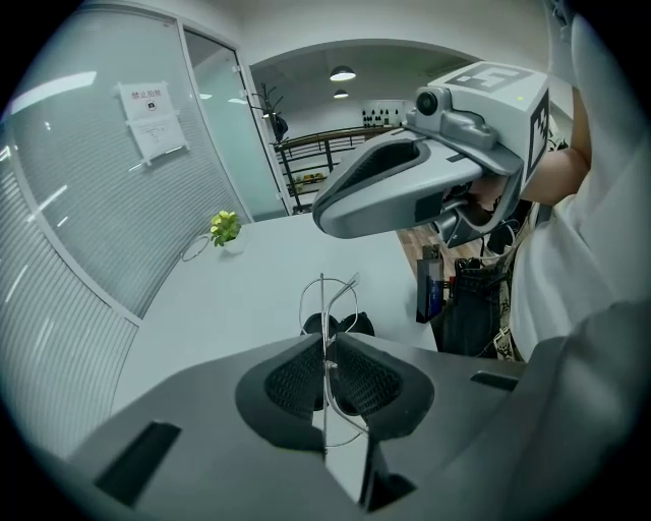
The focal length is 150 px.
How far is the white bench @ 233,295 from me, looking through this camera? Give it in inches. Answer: Roughly 15.5 in.
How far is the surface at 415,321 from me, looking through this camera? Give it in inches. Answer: Roughly 10.7 in.
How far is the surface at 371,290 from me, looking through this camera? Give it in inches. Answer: Roughly 13.3 in.
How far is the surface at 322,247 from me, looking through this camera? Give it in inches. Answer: Roughly 18.3 in.
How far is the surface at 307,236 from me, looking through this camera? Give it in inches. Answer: Roughly 20.4 in.
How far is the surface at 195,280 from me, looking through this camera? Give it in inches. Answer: Roughly 18.6 in.
